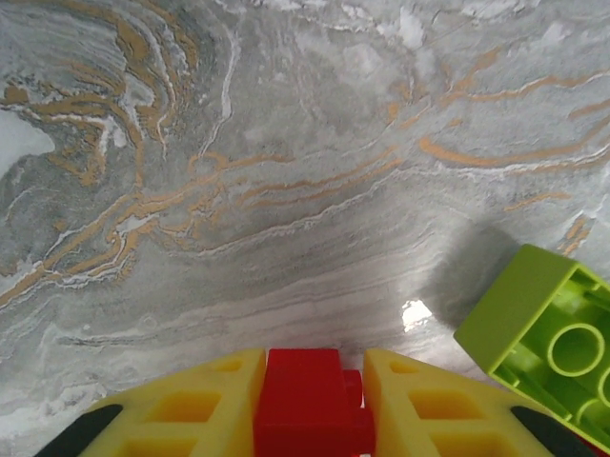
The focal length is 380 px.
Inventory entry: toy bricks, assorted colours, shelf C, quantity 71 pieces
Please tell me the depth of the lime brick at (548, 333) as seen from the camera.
I'd say 85 millimetres.
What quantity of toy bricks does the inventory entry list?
The entry lists 71 pieces.
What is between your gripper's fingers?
A red block
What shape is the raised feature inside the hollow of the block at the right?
A round, hollow tube
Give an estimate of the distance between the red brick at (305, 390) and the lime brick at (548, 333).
About 57 millimetres, straight-line.
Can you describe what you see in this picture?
Yellow gripper fingers hold a red block above a grey, marble-patterned surface with tan veins, and a green toy brick is at the right.
